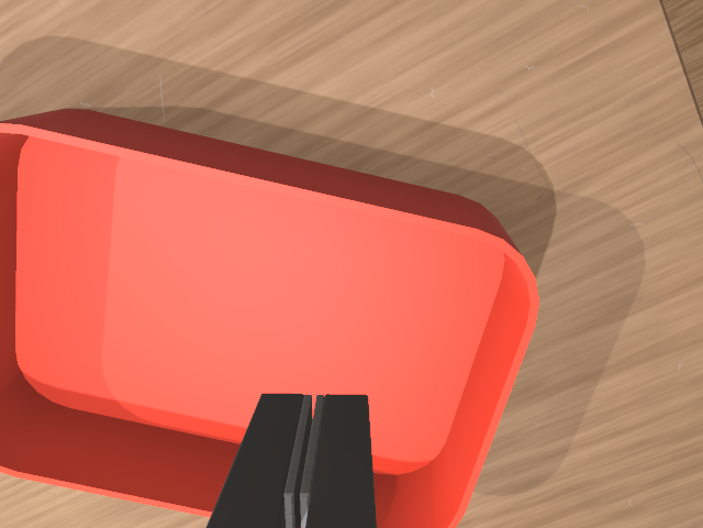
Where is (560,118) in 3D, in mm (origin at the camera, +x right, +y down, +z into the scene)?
(100, -70, 278)

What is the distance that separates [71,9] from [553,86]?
0.228 metres

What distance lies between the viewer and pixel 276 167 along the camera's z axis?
260 millimetres

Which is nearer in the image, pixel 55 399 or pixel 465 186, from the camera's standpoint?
pixel 465 186

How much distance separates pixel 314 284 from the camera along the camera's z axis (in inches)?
12.23

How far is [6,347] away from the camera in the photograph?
32.3 centimetres

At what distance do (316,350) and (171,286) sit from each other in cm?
8.7

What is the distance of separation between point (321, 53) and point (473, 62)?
72 mm

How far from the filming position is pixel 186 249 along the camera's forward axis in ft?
1.007

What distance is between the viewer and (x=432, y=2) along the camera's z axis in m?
0.263

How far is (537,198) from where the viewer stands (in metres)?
0.292

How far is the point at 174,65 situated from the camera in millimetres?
278

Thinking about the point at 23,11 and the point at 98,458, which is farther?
the point at 98,458

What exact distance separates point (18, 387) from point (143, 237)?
0.397ft

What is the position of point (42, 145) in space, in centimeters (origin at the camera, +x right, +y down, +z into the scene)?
(-15.5, -5.9, 29.1)

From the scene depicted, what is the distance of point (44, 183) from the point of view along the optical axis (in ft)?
0.977
